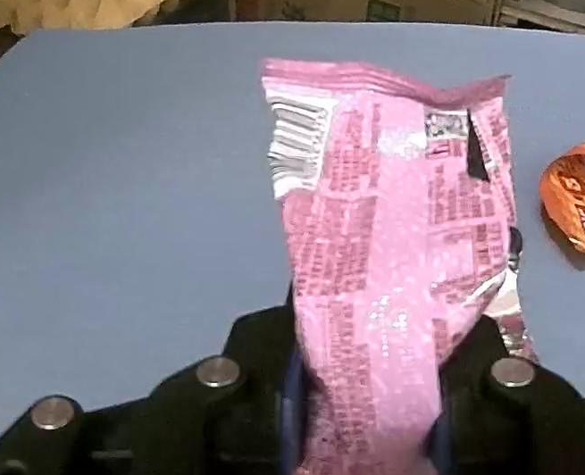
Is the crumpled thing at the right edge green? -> No, the crumpled thing at the right edge is orange.
Tell me the distance from the camera to the blue table at (47, 209). -> 27 cm
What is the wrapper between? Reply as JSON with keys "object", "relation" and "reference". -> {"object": "wrapper", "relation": "between", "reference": "black gripper fingers"}
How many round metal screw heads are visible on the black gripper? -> Three.
